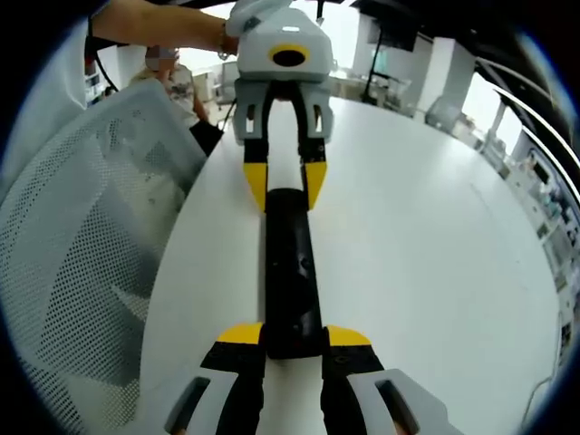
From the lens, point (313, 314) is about 11.3 cm away.
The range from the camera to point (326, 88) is 13.8 cm.
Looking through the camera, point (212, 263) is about 14.7 cm away.
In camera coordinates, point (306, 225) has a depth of 16.1 cm.
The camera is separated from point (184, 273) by 13.8 cm.
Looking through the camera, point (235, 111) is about 14.3 cm away.
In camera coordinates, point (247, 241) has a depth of 16.3 cm.
